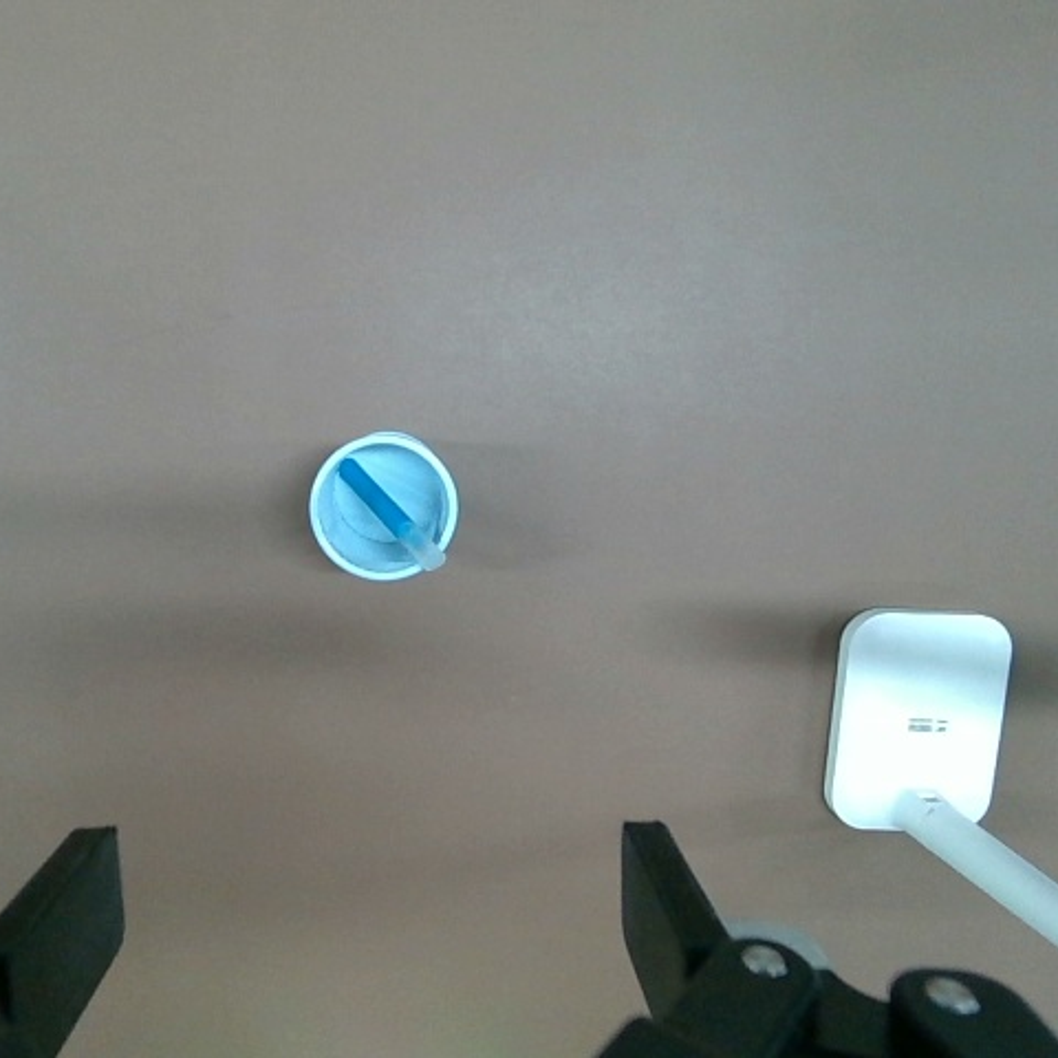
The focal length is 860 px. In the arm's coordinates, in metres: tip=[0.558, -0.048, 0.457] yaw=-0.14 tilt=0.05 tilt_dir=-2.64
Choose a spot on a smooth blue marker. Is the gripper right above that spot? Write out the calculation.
Smooth blue marker: pixel (415, 541)
Spot straight below the gripper: (426, 547)
Error right in the image ≈ -0.006 m
Error up in the image ≈ 0.003 m
Image right, in the arm's axes = (cos(yaw), sin(yaw)) = (cos(-0.14), sin(-0.14)) = (0.990, -0.140)
Image up, in the arm's axes = (-sin(yaw), cos(yaw)) = (0.140, 0.990)
Move = error right · image right + error up · image up = -0.006 · (0.990, -0.140) + 0.003 · (0.140, 0.990) = (-0.006, 0.004) m
New position = tip + move = (0.558, -0.048) + (-0.006, 0.004) = (0.552, -0.044) m
Length of the move = √((-0.006)² + 0.004²) = 0.007 m
Lined up (within 0.02 m)? 0.007 < 0.02, so yes
